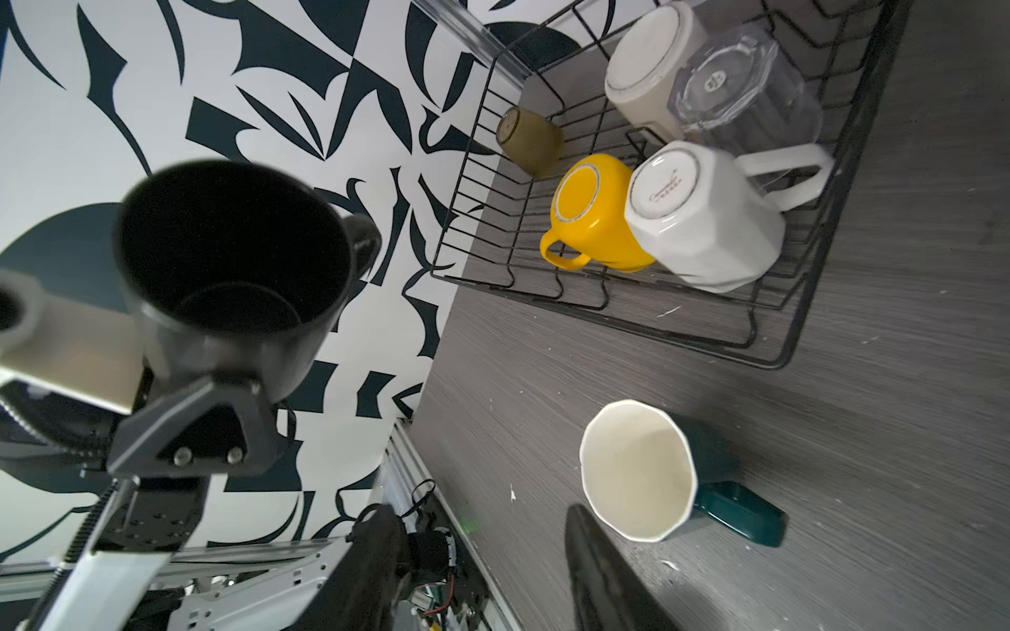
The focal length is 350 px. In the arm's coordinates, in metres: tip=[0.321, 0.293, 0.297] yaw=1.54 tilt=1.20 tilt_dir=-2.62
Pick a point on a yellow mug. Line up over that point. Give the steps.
Yellow mug: pixel (596, 219)
Spot straight below the gripper: (763, 514)
Offset right in the picture ≈ -0.045 m
Offset up in the picture ≈ 0.202 m
Picture right, in the arm's axes = (cos(yaw), sin(yaw)) = (cos(1.54), sin(1.54)) = (0.031, 1.000)
Picture up, in the arm's axes = (-sin(yaw), cos(yaw)) = (-1.000, 0.031)
Move = offset right * picture right + offset up * picture up = -0.045 * (0.031, 1.000) + 0.202 * (-1.000, 0.031) = (-0.203, -0.039) m
Target = tip + move = (0.321, 0.293) + (-0.203, -0.039) = (0.118, 0.254) m
Distance to move = sqrt((-0.203)^2 + (-0.039)^2) = 0.207 m
Lined up before the move (within 0.02 m)? 0.207 >= 0.02, so no
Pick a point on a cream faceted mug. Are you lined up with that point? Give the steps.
Cream faceted mug: pixel (705, 219)
Spot straight below the gripper: (763, 514)
Offset right in the picture ≈ 0.028 m, ignoring height (the point only appears left of the landing spot because of the viewpoint)
Offset up in the picture ≈ 0.151 m
Picture right, in the arm's axes = (cos(yaw), sin(yaw)) = (cos(1.54), sin(1.54)) = (0.031, 1.000)
Picture up, in the arm's axes = (-sin(yaw), cos(yaw)) = (-1.000, 0.031)
Move = offset right * picture right + offset up * picture up = 0.028 * (0.031, 1.000) + 0.151 * (-1.000, 0.031) = (-0.150, 0.033) m
Target = tip + move = (0.321, 0.293) + (-0.150, 0.033) = (0.171, 0.326) m
Distance to move = sqrt((-0.150)^2 + 0.033^2) = 0.154 m
Lined up (within 0.02 m)? 0.154 >= 0.02, so no
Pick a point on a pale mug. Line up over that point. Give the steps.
Pale mug: pixel (650, 75)
Spot straight below the gripper: (763, 514)
Offset right in the picture ≈ 0.020 m, ignoring height (the point only appears left of the landing spot because of the viewpoint)
Offset up in the picture ≈ 0.305 m
Picture right, in the arm's axes = (cos(yaw), sin(yaw)) = (cos(1.54), sin(1.54)) = (0.031, 1.000)
Picture up, in the arm's axes = (-sin(yaw), cos(yaw)) = (-1.000, 0.031)
Move = offset right * picture right + offset up * picture up = 0.020 * (0.031, 1.000) + 0.305 * (-1.000, 0.031) = (-0.304, 0.029) m
Target = tip + move = (0.321, 0.293) + (-0.304, 0.029) = (0.017, 0.322) m
Distance to move = sqrt((-0.304)^2 + 0.029^2) = 0.305 m
Lined up before the move (within 0.02 m)? 0.305 >= 0.02, so no
